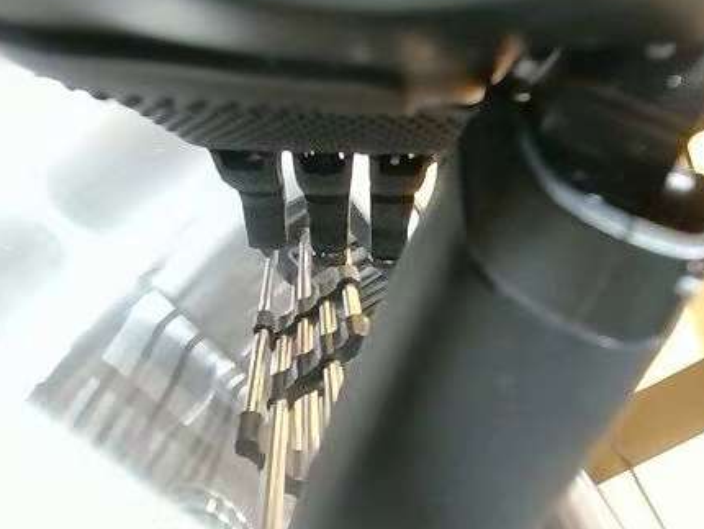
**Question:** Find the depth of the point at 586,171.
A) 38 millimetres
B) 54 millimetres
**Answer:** B

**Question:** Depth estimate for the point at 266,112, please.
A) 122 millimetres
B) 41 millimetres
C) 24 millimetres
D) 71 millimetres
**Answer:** D

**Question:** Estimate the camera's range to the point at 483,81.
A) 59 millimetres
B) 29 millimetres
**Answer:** A

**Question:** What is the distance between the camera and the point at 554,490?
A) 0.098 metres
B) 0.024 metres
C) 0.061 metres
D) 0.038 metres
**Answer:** C

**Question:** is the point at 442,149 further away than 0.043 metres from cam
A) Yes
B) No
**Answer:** A

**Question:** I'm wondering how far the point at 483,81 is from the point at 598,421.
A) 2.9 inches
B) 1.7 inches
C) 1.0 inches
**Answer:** B

